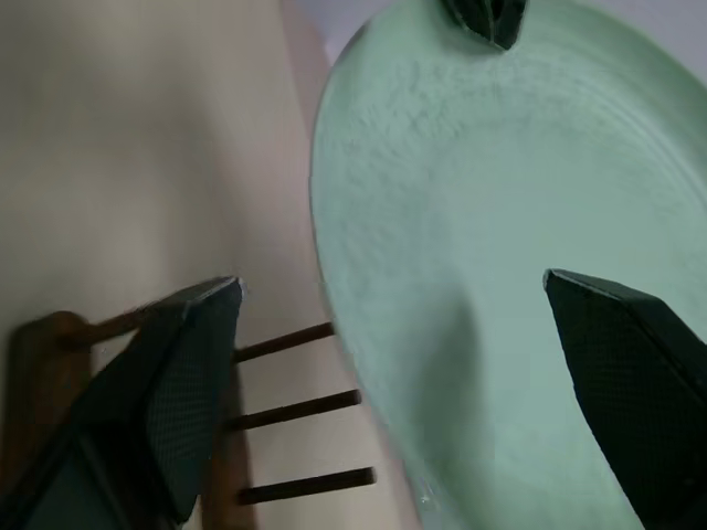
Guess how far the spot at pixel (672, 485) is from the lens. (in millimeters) About 64 mm.
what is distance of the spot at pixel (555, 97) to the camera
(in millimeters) 170 mm or so.
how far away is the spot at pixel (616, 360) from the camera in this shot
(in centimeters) Around 7.6 cm.
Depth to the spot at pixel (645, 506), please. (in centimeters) That's 7.0 cm.
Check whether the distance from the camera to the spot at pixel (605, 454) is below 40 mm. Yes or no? No
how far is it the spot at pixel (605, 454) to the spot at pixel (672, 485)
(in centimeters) Close to 1.6 cm.
